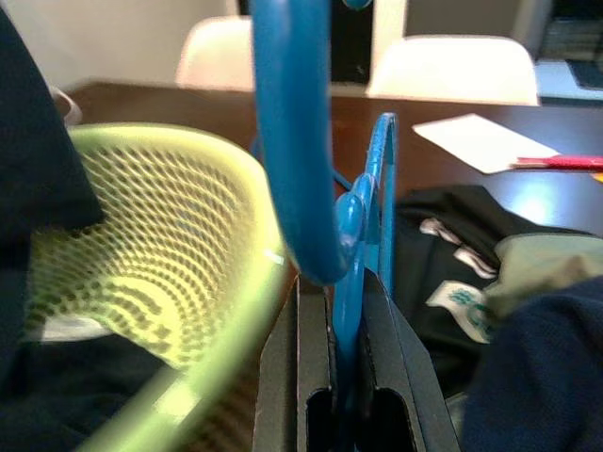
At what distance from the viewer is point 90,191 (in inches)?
12.17

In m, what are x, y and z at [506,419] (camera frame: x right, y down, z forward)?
(0.074, 0.073, 0.138)

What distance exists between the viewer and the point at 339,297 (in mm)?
76

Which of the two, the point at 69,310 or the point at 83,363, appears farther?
the point at 69,310

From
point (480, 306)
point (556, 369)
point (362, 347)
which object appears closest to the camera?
point (362, 347)

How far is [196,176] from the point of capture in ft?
0.975

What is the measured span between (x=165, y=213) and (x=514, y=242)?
0.870 ft

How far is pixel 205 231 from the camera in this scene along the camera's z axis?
0.976 ft

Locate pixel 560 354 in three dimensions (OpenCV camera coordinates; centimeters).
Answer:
(9.1, 4.9, 13.6)

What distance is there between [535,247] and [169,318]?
25.6 centimetres

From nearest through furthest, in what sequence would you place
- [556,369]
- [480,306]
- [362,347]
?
[362,347] → [556,369] → [480,306]

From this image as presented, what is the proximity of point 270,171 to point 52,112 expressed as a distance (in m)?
0.292

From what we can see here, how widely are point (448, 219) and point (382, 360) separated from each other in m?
0.254

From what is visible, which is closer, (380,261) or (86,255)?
(380,261)

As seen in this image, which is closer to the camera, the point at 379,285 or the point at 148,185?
the point at 379,285

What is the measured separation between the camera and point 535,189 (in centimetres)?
37.5

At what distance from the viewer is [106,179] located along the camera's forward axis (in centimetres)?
32.3

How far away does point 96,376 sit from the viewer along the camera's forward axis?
233 mm

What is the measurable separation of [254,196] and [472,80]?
1.927 feet

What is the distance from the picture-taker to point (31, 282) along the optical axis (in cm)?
29.0

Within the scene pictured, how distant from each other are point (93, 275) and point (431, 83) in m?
0.610

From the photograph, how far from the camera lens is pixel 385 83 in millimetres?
694

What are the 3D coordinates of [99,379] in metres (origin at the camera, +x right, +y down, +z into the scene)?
(-0.121, 0.098, 0.231)
